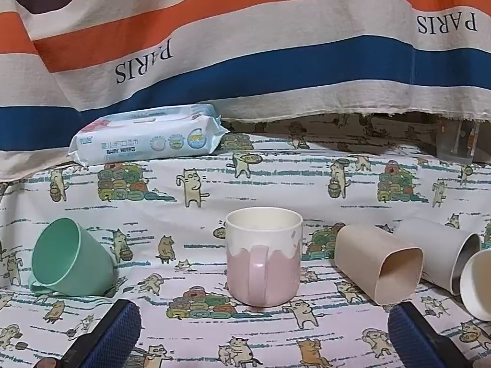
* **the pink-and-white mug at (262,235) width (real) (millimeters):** 76
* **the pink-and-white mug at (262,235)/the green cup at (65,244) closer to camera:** pink-and-white mug
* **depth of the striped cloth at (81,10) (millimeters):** 288
